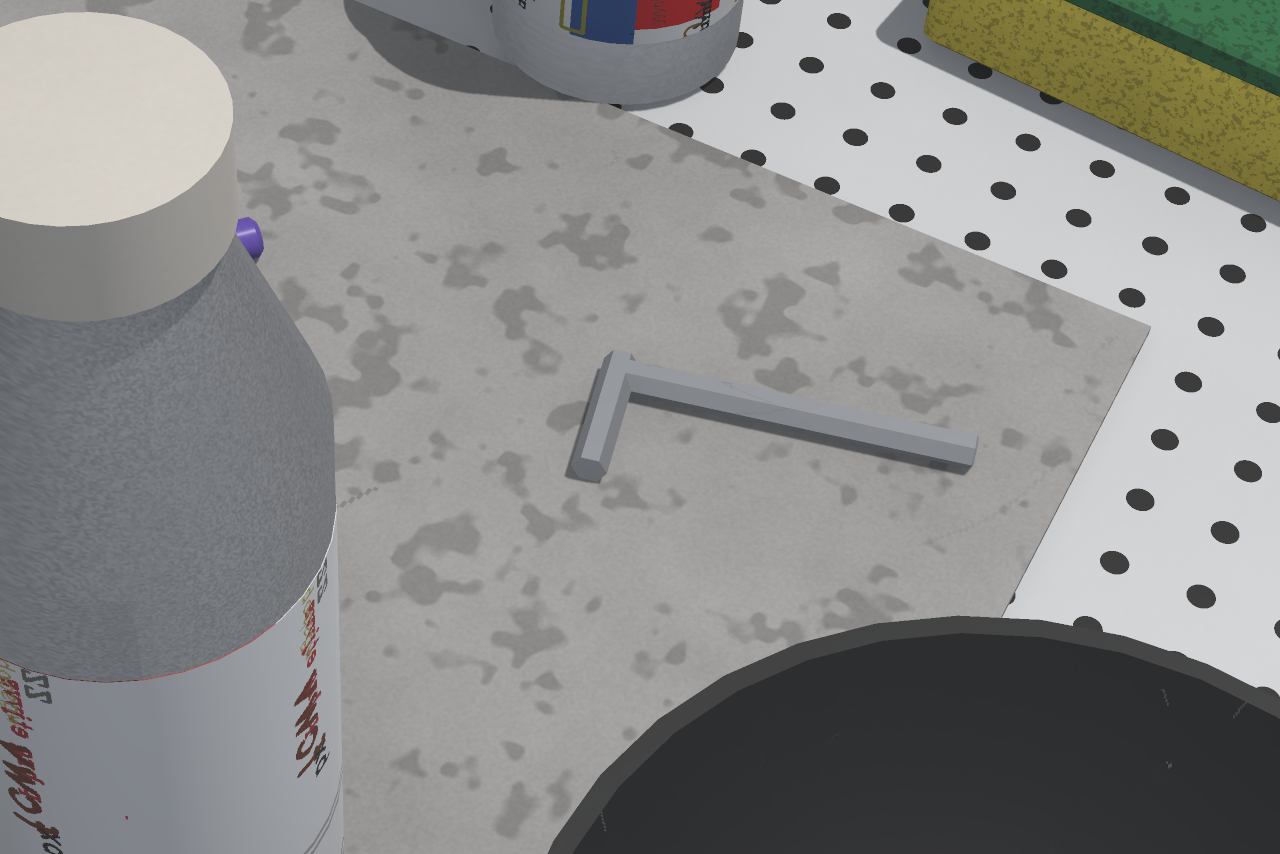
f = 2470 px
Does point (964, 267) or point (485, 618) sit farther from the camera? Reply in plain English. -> Between point (485, 618) and point (964, 267), the one that lies farther from the camera is point (964, 267).
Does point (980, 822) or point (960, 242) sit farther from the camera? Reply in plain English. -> Between point (960, 242) and point (980, 822), the one that lies farther from the camera is point (960, 242).
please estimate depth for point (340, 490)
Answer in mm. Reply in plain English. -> Seen from the camera, point (340, 490) lies at a depth of 402 millimetres.
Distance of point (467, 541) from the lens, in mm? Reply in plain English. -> The range from the camera to point (467, 541) is 397 millimetres.
